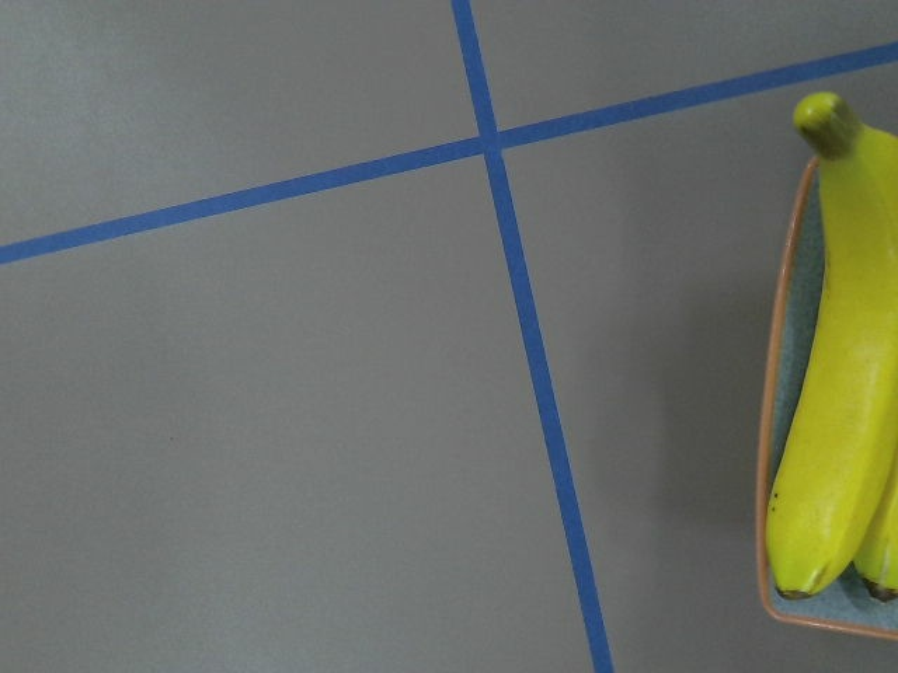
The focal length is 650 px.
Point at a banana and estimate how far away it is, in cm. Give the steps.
Pixel: (843, 433)
Edges: (824, 587), (856, 116)
Apparent span = √((856 - 824)² + (587 - 116)²) = 472 px
Physical span ≈ 18.2 cm
Depth = focal length · physical span / apparent span = 650 · 18.2 / 472 = 25.1 cm
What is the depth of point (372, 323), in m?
0.360
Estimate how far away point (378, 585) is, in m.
0.358
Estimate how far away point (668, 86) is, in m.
0.352
